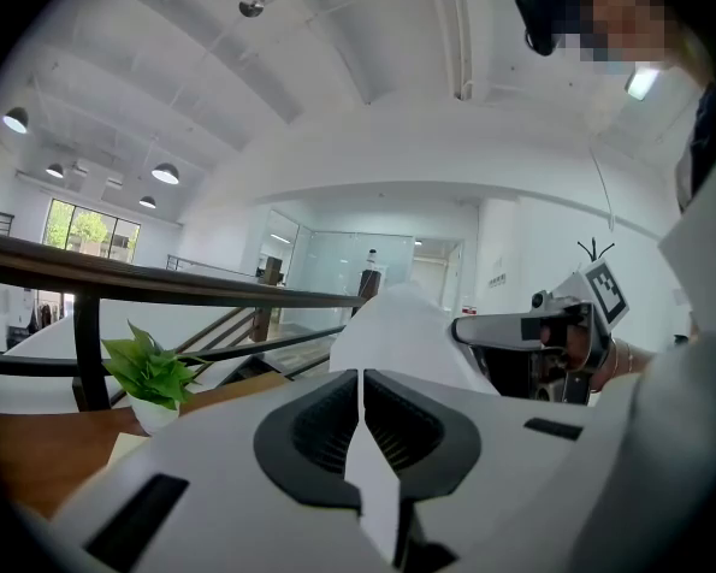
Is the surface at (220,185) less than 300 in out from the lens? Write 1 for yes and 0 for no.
1

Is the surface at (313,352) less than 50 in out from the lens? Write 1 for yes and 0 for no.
0

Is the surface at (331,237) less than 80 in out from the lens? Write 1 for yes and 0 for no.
0

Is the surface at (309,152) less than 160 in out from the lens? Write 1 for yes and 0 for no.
1

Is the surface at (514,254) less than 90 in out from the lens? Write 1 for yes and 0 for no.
1

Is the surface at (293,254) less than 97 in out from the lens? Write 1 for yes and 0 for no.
0

